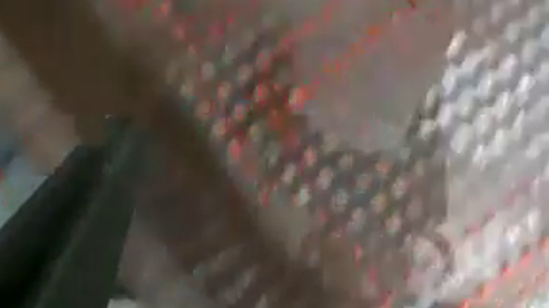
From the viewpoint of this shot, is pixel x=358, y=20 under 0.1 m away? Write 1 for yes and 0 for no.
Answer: 0
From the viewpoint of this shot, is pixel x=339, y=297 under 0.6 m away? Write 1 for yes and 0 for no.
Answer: 1
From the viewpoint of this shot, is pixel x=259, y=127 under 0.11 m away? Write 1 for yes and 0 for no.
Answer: 0
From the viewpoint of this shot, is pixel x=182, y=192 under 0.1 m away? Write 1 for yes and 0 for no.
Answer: 0
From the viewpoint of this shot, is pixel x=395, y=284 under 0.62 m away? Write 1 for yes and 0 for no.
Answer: 1
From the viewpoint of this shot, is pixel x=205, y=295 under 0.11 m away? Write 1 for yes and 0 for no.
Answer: 0
